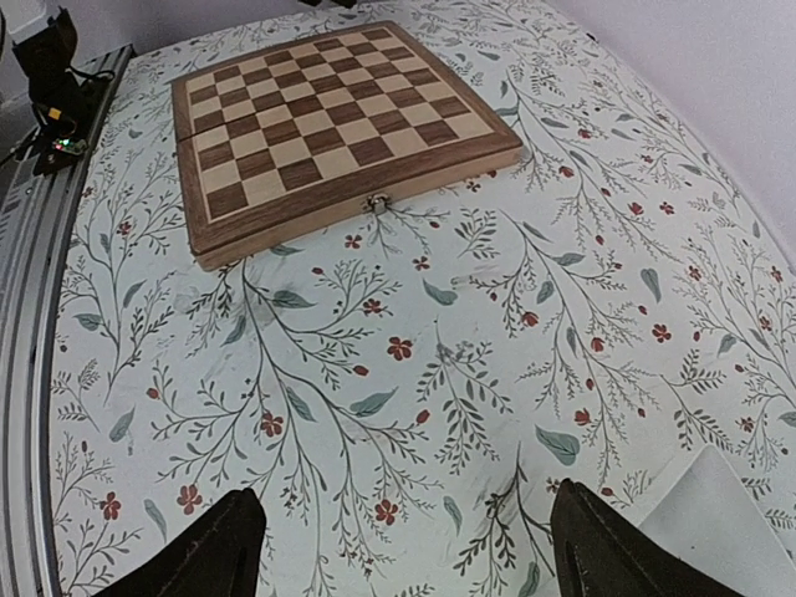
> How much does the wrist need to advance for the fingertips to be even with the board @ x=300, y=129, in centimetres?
31.4 cm
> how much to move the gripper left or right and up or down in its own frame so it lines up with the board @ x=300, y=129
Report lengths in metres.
Left by 0.087 m and up by 0.072 m
